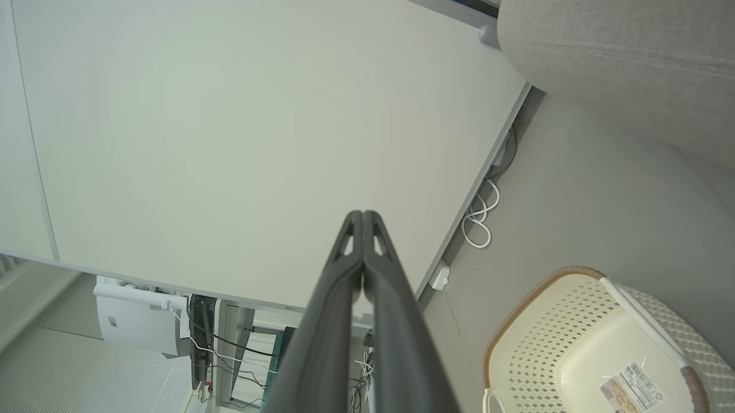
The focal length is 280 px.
- depth at the surface at 426,242: 0.88 m
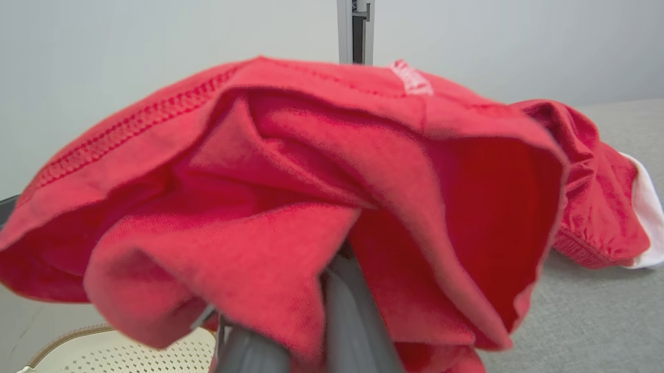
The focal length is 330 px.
- depth at the surface at 651,63: 0.83 m
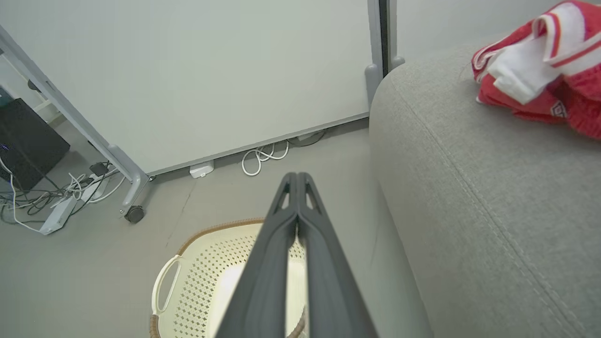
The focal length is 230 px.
- depth at the surface at 62,234: 0.92 m
